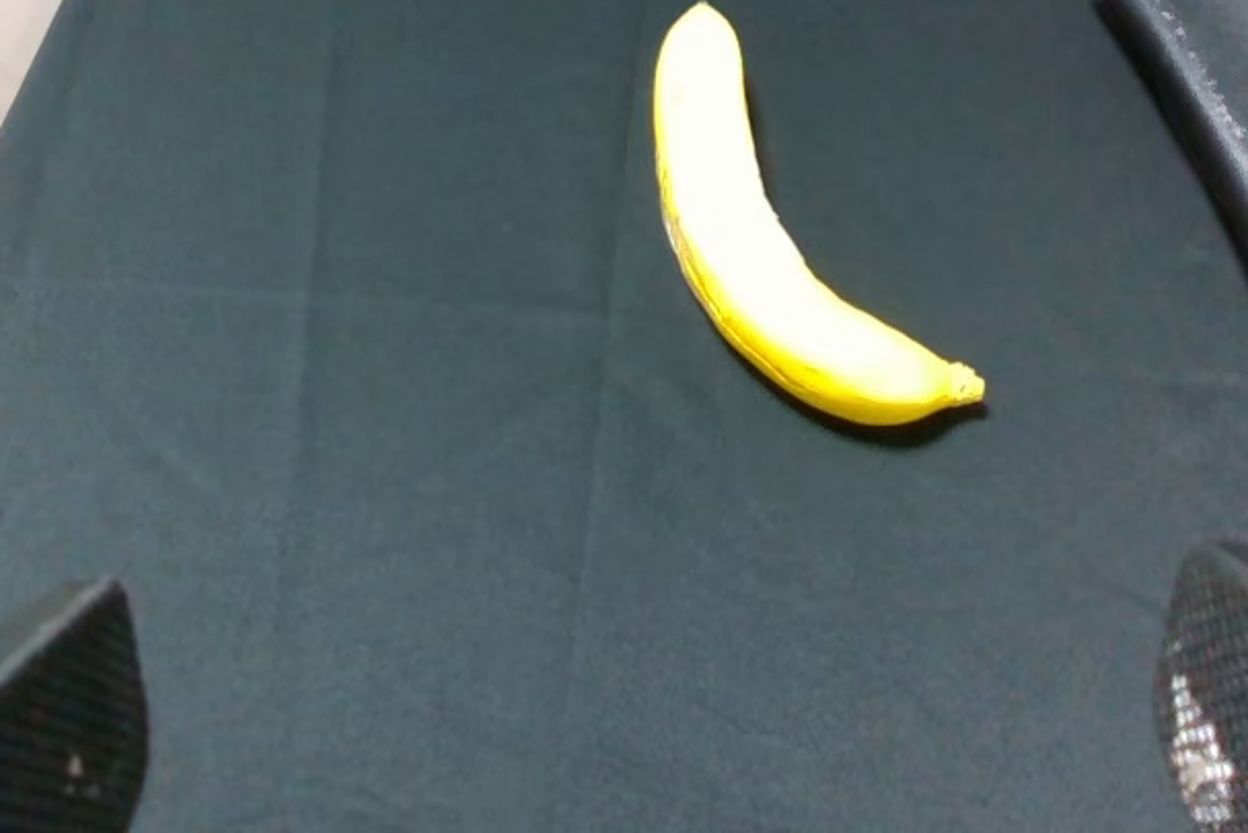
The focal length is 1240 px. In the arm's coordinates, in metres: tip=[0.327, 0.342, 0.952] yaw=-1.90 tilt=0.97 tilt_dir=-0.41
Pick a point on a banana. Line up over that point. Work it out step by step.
Banana: at (757, 258)
Spot straight below the gripper: below the image
Gap right in the image ≈ 0.068 m
Gap up in the image ≈ 0.189 m
Image right, in the arm's axes = (cos(yaw), sin(yaw)) = (cos(-1.90), sin(-1.90)) = (-0.323, -0.946)
Image up, in the arm's axes = (-sin(yaw), cos(yaw)) = (0.946, -0.323)
Move = gap right × image right + gap up × image up = 0.068 × (-0.323, -0.946) + 0.189 × (0.946, -0.323) = (0.157, -0.125) m
Goal = tip + move = (0.327, 0.342) + (0.157, -0.125) = (0.484, 0.217) m
Length of the move = √(0.157² + (-0.125)²) = 0.201 m
Already lined up (within 0.02 m)? 0.201 ≥ 0.02, so no
